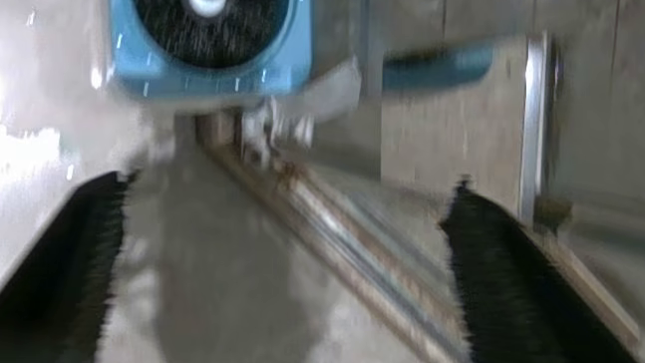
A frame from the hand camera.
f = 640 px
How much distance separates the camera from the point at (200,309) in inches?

Close to 20.3 inches.

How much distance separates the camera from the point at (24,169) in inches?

Close to 18.1 inches.

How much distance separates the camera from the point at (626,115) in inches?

Close to 22.3 inches.

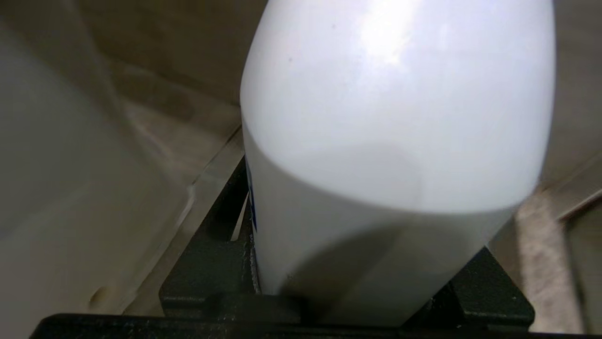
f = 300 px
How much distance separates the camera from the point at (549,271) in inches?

Close to 11.4 inches.

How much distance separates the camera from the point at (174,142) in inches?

Close to 15.9 inches.

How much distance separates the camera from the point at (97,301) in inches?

Close to 9.4 inches.

